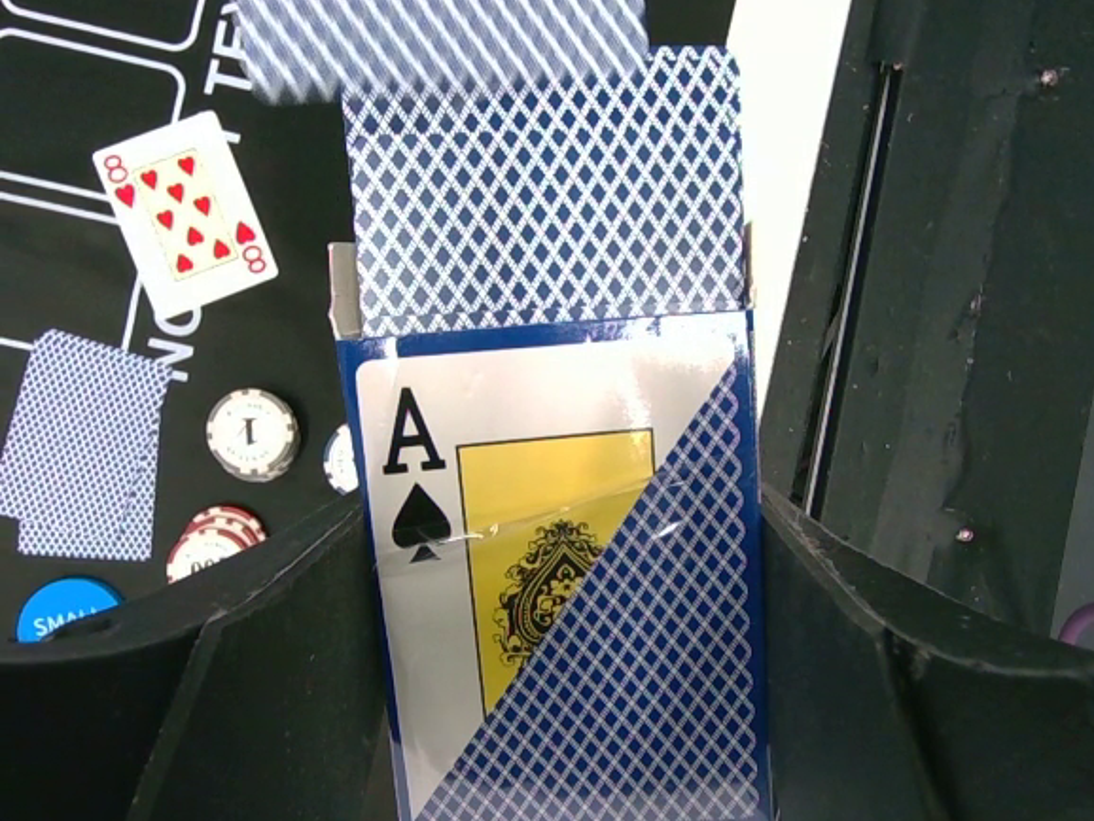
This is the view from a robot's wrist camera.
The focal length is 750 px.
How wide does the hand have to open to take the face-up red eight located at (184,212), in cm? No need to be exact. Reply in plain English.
Maybe 6 cm.
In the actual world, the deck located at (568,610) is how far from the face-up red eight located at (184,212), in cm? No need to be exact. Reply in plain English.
Around 34 cm.
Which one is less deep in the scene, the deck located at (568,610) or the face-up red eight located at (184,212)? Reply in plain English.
The deck sits closer.
